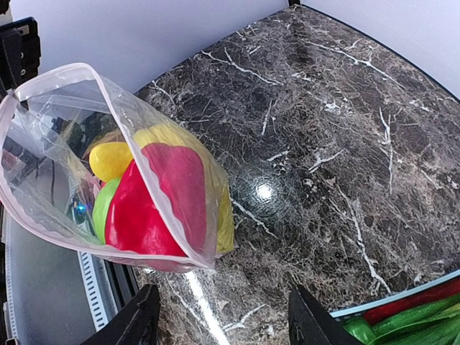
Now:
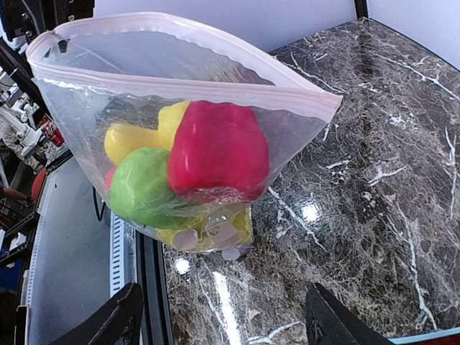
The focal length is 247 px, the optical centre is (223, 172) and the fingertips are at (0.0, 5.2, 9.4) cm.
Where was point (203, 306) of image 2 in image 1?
[176, 305]
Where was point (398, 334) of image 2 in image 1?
[356, 302]
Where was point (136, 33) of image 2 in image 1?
[76, 83]
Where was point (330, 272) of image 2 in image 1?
[284, 256]
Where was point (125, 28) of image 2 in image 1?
[66, 80]
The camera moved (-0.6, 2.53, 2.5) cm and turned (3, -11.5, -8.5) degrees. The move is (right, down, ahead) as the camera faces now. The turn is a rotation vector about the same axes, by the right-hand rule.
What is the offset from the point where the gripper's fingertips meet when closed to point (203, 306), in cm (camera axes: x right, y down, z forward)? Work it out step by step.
Match in image 1: (176, 305)
Lens distortion: too large to triangulate
Depth by eye ≈ 31.3 cm
Right of the camera ≈ -2.9 cm
Down from the camera ≈ 18.9 cm
From the fingertips = (right, down, depth) − fingertips = (-2.9, 18.9, 31.3) − (0.0, 5.2, 9.4) = (-2.9, 13.7, 21.9) cm
Between the fingers? no
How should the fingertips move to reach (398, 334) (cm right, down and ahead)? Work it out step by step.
Match in image 1: (356, 302)
Lens distortion: too large to triangulate
Depth by eye ≈ 19.1 cm
Right of the camera ≈ 20.2 cm
Down from the camera ≈ 18.7 cm
From the fingertips = (right, down, depth) − fingertips = (20.2, 18.7, 19.1) − (0.0, 5.2, 9.4) = (20.2, 13.5, 9.7) cm
Between the fingers? no
